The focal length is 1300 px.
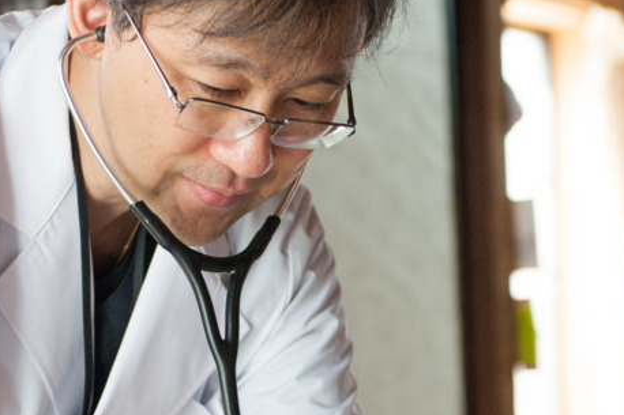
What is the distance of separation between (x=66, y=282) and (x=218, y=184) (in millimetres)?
179

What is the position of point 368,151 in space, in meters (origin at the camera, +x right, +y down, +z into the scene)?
(0.12, -0.12, 2.77)

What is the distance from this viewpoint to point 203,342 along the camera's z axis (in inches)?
44.9

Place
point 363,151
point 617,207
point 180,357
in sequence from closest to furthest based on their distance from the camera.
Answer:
point 180,357 → point 363,151 → point 617,207

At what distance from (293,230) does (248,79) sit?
31 centimetres

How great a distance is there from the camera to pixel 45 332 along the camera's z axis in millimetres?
1034

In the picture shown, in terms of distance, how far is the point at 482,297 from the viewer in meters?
2.86

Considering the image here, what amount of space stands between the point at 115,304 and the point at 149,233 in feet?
0.24

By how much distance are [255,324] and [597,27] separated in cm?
275

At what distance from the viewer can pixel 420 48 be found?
2837 mm

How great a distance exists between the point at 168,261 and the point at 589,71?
277 centimetres

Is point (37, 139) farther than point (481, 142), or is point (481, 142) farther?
point (481, 142)

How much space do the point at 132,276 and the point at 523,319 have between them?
2196mm

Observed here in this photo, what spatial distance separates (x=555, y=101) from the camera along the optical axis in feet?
12.2

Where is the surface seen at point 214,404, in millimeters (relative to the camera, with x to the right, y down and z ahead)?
(-89, 180, 1172)

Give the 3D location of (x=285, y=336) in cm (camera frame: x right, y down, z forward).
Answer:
(-2, 12, 116)

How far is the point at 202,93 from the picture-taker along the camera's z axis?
35.8 inches

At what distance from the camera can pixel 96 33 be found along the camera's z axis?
37.9 inches

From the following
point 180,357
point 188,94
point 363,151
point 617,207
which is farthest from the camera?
point 617,207

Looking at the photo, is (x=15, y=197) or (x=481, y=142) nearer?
(x=15, y=197)

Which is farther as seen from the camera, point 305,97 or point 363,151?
point 363,151

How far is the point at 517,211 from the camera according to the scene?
313 cm

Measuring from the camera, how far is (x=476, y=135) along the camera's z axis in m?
2.88
